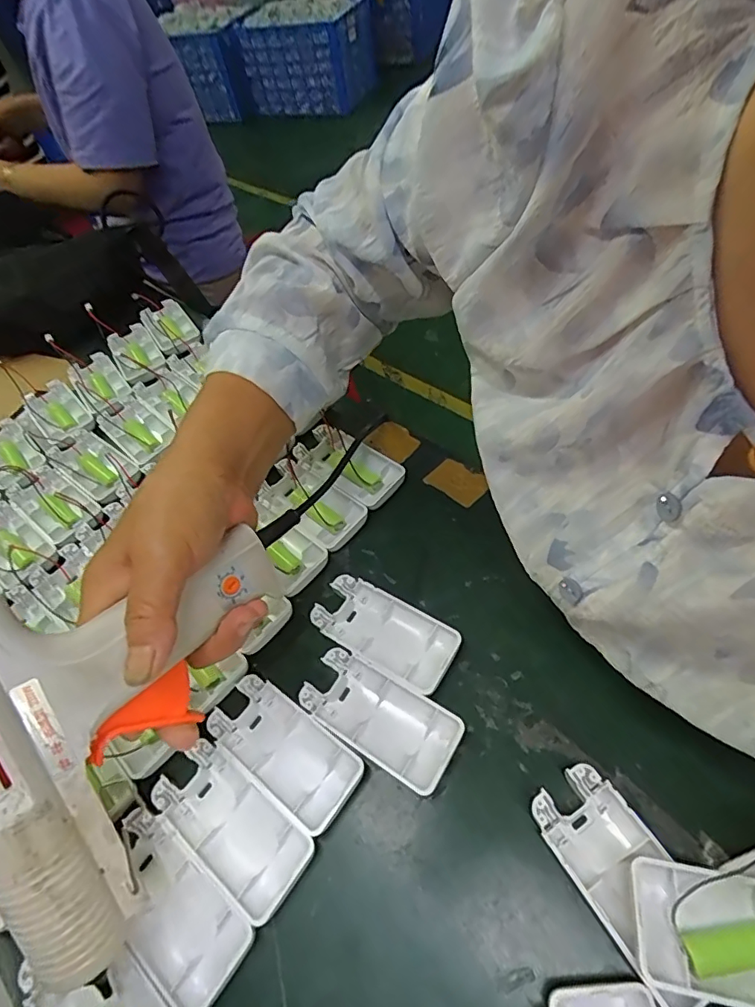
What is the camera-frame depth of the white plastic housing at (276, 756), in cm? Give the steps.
Opposite edges: (215, 709), (338, 815)
Physical size across the line of sight ≈ 9.5 cm
Size in pixels = √((338 - 215)² + (815 - 709)²) = 162 px
Focal length ≈ 510 px
Depth = focal length · physical size / size in pixels = 510 · 9.5 / 162 = 29.9 cm
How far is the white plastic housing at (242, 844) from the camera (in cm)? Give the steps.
Opposite edges: (160, 779), (280, 906)
Physical size across the line of sight ≈ 9.7 cm
Size in pixels = √((280 - 160)² + (906 - 779)²) = 175 px
Depth = focal length · physical size / size in pixels = 510 · 9.7 / 175 = 28.3 cm
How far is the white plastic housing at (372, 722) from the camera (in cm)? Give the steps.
Opposite edges: (304, 685), (440, 781)
Physical size across the line of sight ≈ 9.9 cm
Size in pixels = √((440 - 304)² + (781 - 685)²) = 166 px
Depth = focal length · physical size / size in pixels = 510 · 9.9 / 166 = 30.4 cm
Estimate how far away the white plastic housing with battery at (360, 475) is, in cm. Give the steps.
Opposite edges: (299, 445), (393, 494)
Physical size across the line of sight ≈ 8.9 cm
Size in pixels = √((393 - 299)² + (494 - 445)²) = 106 px
Depth = focal length · physical size / size in pixels = 510 · 8.9 / 106 = 42.8 cm
